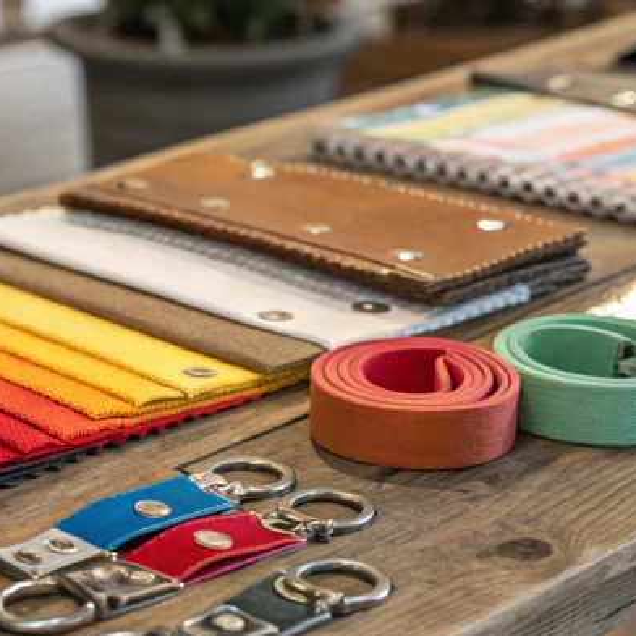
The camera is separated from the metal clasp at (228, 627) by 0.773 m.
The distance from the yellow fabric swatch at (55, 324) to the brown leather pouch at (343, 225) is 0.141 m.
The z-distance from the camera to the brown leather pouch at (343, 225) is 1.035 m.
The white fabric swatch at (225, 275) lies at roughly 1.017 m from the camera.
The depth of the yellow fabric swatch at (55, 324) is 0.975 m.
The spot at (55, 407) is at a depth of 0.904 m.
